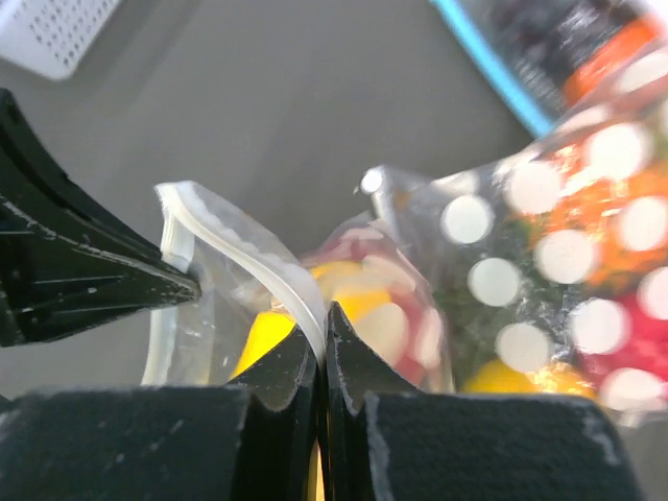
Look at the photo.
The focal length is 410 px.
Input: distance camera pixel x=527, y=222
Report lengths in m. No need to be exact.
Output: ~0.23 metres
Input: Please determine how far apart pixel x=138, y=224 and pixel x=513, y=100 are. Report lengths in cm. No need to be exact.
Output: ~35 centimetres
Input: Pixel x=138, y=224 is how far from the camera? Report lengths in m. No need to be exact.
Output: ~0.39 metres
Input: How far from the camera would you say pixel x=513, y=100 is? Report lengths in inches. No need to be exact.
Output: ~13 inches
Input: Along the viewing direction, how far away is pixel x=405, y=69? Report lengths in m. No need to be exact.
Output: ~0.38 metres
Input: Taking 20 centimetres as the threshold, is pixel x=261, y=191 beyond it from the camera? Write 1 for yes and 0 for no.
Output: 1
